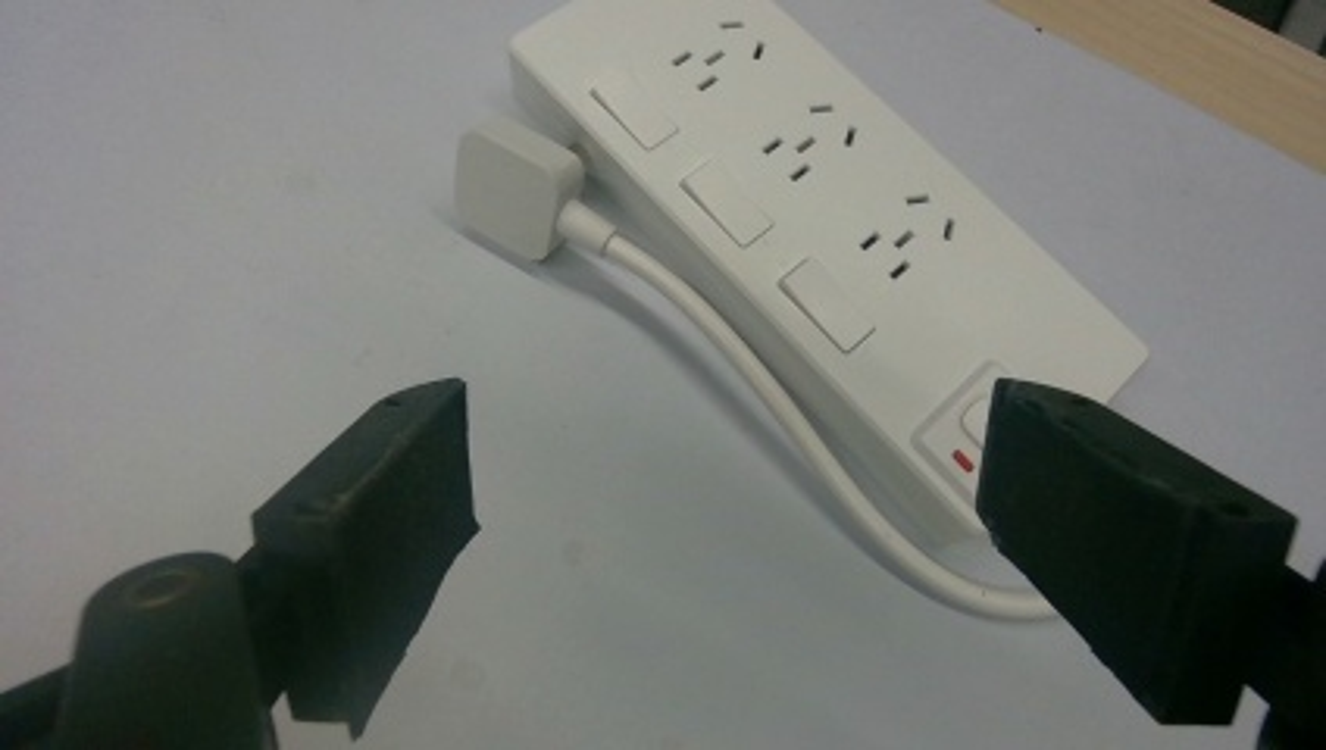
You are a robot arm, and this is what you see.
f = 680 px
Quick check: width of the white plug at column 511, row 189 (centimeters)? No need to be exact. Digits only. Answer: 4
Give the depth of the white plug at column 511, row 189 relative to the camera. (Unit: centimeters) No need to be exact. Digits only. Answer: 20
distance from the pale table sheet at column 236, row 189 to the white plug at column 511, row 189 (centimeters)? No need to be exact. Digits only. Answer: 10
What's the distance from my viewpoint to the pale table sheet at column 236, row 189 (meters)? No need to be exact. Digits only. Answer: 0.22
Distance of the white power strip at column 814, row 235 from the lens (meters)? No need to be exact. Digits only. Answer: 0.21
